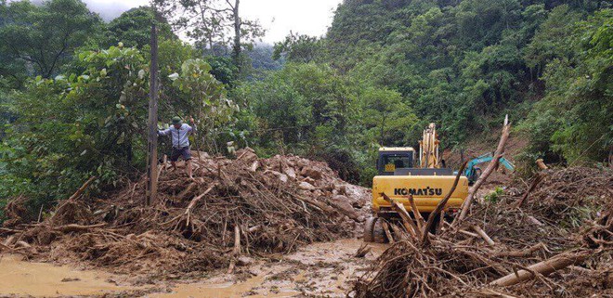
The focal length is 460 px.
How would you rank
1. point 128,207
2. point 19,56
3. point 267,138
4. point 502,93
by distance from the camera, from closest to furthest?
point 128,207
point 267,138
point 19,56
point 502,93

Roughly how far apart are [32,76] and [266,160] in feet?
70.2

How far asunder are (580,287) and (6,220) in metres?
10.3

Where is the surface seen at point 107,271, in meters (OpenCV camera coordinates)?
(-2.88, 1.77, 6.64)

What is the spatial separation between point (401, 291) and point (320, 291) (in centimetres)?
176

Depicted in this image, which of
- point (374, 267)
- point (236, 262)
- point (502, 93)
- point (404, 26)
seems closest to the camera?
point (374, 267)

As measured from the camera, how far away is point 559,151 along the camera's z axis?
1523 cm

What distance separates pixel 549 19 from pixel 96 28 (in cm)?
2886

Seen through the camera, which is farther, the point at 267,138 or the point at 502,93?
the point at 502,93

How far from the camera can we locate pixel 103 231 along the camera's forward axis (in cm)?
778

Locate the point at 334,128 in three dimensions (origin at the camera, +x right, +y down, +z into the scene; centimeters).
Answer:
(130, -94, 2116)

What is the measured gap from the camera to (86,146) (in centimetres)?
988

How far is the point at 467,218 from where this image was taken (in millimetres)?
5715

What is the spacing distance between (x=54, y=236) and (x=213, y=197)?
2.81 metres

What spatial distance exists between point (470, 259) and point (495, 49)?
108 feet

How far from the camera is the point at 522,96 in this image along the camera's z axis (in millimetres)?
32500

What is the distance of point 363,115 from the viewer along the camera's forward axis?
1066 inches

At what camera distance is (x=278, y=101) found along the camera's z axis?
20016mm

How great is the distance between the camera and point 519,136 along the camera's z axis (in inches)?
899

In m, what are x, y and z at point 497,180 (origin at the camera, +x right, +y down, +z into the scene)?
(10.27, 1.70, 24.73)

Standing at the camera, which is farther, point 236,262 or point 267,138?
point 267,138

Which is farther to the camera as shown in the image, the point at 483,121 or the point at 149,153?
the point at 483,121

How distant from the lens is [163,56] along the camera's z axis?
45.1 ft
